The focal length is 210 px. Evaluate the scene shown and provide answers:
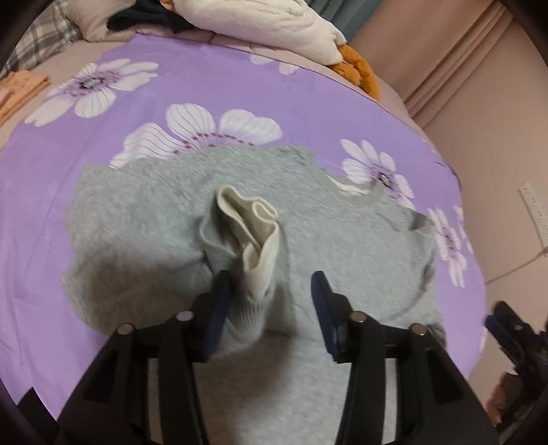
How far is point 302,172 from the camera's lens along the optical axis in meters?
0.260

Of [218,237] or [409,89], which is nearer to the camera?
[218,237]

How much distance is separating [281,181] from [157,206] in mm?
136

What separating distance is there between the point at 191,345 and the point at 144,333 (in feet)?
0.070

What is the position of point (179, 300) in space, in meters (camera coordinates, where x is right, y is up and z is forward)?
(-0.065, -0.052, 0.127)

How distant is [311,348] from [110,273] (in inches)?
6.58

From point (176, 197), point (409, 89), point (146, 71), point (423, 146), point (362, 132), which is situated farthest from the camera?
point (409, 89)

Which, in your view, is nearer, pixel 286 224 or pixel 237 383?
pixel 237 383

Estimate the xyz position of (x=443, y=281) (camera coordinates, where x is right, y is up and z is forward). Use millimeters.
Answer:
(349, -120, 321)

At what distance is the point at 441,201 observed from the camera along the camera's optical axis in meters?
0.551

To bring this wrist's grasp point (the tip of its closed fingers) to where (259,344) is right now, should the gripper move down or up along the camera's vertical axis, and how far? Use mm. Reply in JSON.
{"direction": "down", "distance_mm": 55}

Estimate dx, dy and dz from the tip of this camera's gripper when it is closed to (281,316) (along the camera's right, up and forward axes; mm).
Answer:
(5, -36, 18)

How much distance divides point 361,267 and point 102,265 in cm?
25.5

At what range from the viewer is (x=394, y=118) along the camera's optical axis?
1.672ft

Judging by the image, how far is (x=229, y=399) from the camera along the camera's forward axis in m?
0.105

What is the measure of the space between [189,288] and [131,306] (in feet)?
0.149

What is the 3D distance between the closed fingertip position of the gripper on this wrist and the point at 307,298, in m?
0.060

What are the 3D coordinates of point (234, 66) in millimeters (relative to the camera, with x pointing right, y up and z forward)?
(-92, 355, 372)

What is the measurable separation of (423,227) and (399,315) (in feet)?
0.516

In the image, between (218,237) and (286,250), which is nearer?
(218,237)

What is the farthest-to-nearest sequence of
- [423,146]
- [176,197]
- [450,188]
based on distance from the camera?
[450,188], [423,146], [176,197]

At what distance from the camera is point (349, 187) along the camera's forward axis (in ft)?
0.997

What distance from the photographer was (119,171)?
0.516 ft

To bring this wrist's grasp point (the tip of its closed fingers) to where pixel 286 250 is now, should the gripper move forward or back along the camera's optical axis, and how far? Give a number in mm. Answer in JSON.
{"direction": "forward", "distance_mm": 59}

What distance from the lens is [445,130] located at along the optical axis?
1.089 m

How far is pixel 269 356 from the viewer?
135mm

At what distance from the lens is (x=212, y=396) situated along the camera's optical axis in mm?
101
